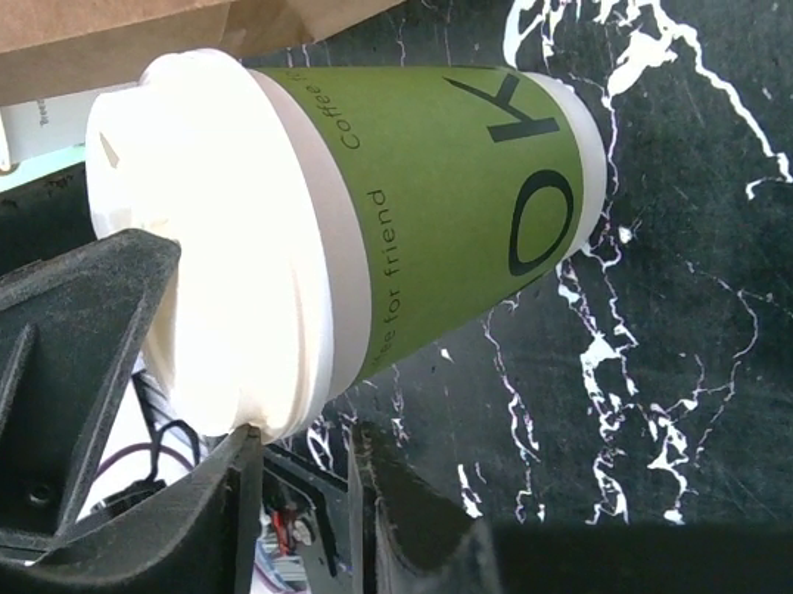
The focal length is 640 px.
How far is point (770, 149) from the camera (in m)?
0.143
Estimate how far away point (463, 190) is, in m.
0.138
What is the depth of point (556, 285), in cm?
20.6
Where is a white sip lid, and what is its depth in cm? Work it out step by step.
Pixel: (195, 170)
Endpoints: (147, 71), (290, 431)
Apparent size = √((290 − 147)² + (431 − 71)²) = 387 px
Physical size ≈ 8.0 cm
Distance from the camera = focal length × physical size ÷ apparent size = 640 × 8.0 ÷ 387 = 13.2 cm
